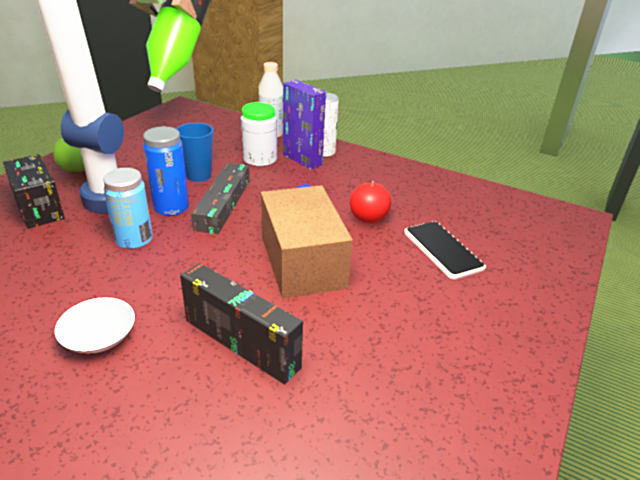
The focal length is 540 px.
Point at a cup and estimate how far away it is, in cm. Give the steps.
Position in the image: (197, 150)
Endpoints: (194, 123), (194, 181)
Span in pixels = 181 - 123 = 58 px
Real span ~ 11.8 cm
Depth = focal length * real span / span in pixels = 540 * 11.8 / 58 = 109.9 cm
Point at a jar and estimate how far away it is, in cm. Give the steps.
Position in the image: (127, 207)
Endpoints: (119, 168), (137, 247)
Span in pixels = sqrt((137 - 119)**2 + (247 - 168)**2) = 81 px
Real span ~ 13.4 cm
Depth = focal length * real span / span in pixels = 540 * 13.4 / 81 = 89.3 cm
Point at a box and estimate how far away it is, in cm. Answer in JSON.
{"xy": [34, 191], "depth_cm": 92.7}
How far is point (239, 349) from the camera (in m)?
0.726
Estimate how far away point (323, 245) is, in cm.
79.3
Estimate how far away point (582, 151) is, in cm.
307.3
